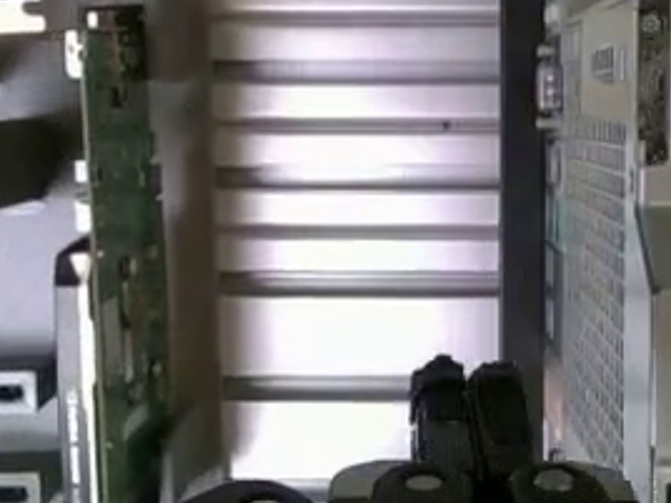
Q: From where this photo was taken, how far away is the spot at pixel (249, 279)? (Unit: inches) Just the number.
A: 14.8
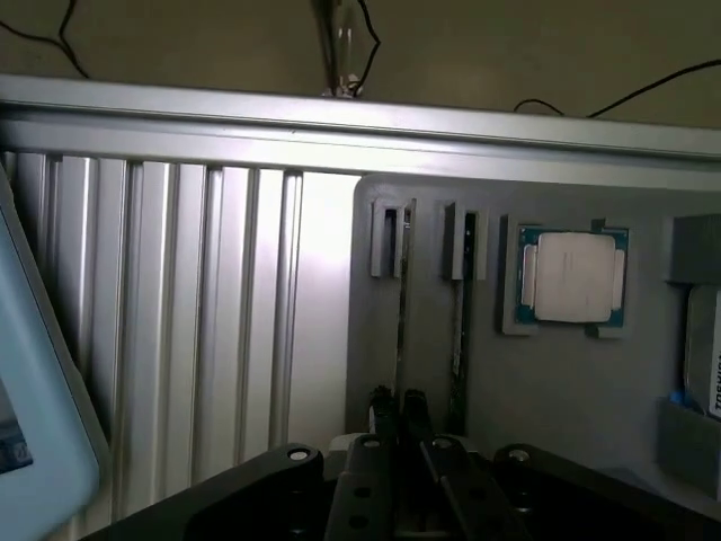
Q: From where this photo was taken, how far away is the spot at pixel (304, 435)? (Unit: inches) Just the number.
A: 8.9
